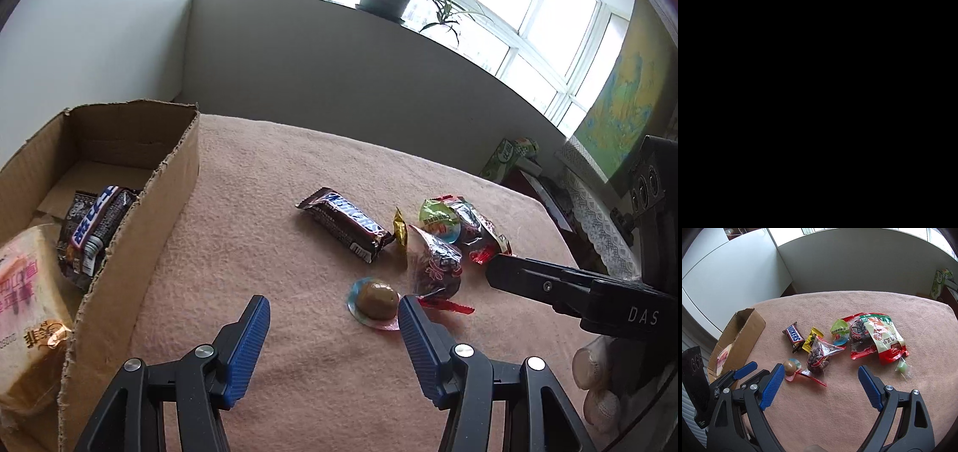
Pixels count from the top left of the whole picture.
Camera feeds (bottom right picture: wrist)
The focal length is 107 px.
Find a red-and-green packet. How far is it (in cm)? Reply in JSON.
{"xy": [883, 336], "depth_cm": 14.5}
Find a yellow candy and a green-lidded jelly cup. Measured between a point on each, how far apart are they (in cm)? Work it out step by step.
Yellow candy: at (812, 340), depth ≈ 19.1 cm
Green-lidded jelly cup: at (840, 333), depth ≈ 17.8 cm
Gap in the image plane ≈ 4.9 cm
Depth gap = 19.1 - 17.8 = 1.3 cm
Total distance = √(gap in the image plane² + depth gap²) = √(4.9² + 1.3²) = 5.1 cm
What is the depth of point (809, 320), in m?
0.243
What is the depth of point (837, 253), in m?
0.484
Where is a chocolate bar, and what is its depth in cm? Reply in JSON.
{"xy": [794, 337], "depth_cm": 20.3}
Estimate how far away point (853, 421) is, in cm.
11.0
